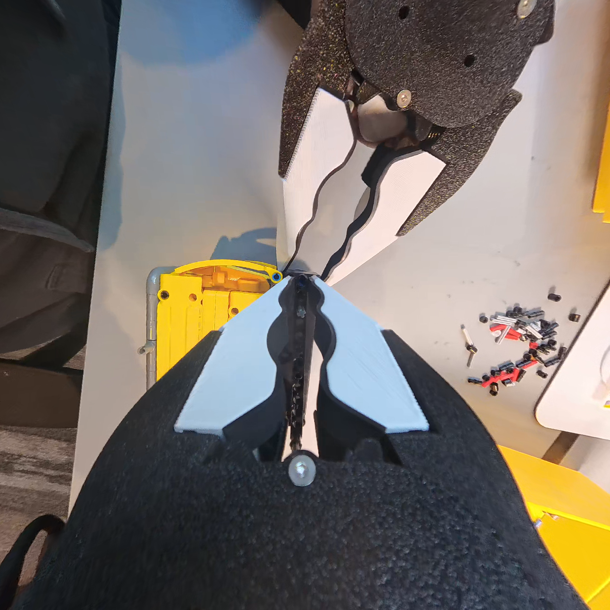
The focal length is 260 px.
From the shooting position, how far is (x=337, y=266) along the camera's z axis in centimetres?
16.1

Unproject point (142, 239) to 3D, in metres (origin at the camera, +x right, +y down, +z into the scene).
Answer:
(-0.152, -0.061, 0.239)

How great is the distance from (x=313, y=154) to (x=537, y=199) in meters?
0.257

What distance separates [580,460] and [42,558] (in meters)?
1.257

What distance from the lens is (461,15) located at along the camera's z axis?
0.091m

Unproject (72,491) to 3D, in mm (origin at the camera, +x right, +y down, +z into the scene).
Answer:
(-286, 230, 316)

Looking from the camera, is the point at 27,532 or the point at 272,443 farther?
the point at 27,532

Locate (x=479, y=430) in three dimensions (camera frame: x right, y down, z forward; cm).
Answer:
(4.3, 3.1, 6.3)

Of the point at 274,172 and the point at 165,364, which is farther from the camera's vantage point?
the point at 274,172

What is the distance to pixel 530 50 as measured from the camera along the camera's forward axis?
95 millimetres

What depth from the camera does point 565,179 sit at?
246mm

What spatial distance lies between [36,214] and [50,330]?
0.141 metres

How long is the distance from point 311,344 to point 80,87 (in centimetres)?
24.4

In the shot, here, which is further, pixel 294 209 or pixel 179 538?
pixel 294 209

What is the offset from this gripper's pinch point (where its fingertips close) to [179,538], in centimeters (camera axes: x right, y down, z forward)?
(-2.1, 5.3, -11.0)

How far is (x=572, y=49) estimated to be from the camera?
21.6 centimetres

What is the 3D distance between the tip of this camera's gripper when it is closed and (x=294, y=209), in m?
0.040

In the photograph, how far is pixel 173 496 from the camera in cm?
4.8

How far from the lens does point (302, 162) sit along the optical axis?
0.420 ft

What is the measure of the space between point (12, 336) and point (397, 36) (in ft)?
1.232

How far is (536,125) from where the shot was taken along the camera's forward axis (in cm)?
23.1

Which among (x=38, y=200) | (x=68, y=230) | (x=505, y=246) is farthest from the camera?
(x=505, y=246)

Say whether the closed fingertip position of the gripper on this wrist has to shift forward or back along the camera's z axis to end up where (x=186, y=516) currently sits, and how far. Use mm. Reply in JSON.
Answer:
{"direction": "back", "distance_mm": 108}

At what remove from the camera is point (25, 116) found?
0.161 m

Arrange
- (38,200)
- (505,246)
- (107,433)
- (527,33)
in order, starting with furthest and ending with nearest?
(107,433), (505,246), (38,200), (527,33)

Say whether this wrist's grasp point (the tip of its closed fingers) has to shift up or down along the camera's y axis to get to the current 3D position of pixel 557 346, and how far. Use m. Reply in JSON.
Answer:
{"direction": "down", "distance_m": 0.063}

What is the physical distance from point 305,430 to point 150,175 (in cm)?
31.3
